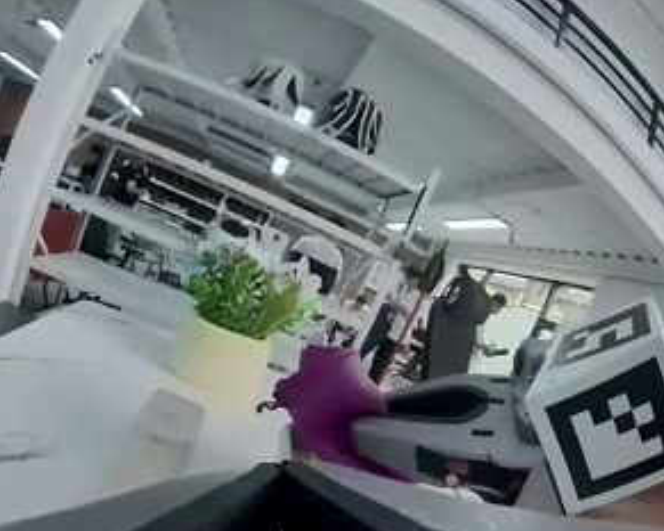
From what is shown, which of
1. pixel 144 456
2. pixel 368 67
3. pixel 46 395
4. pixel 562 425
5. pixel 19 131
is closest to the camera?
pixel 562 425

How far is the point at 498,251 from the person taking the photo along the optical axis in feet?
14.857

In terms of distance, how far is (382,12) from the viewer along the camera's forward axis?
1.686m

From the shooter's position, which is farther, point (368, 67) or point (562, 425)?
point (368, 67)

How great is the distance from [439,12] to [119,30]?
71.20 inches

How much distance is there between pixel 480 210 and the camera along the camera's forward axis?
13.508ft

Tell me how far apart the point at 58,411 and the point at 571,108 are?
278.0 centimetres

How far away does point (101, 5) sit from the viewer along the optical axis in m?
1.342

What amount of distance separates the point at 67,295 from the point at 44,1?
3.406 m

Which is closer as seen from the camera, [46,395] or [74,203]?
[46,395]

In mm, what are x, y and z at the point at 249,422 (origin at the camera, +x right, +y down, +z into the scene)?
(-88, 176, 352)

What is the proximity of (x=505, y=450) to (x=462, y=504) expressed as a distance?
102mm

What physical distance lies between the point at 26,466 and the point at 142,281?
244.3cm

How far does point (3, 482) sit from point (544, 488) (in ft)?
0.980

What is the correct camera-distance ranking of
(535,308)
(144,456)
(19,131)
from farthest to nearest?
(535,308), (19,131), (144,456)

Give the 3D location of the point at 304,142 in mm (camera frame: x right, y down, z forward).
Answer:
(-150, -733, 1985)

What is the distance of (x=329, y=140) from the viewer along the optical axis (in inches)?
70.14

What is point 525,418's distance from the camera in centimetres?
16.3

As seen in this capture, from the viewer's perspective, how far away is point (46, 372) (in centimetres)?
24.7

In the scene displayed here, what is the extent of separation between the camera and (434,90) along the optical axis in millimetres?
2492

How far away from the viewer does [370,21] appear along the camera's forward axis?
178.8cm

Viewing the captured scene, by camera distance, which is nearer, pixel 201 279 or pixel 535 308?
pixel 201 279

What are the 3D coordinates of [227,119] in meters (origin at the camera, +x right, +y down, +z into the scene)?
(-0.672, -0.981, 2.121)
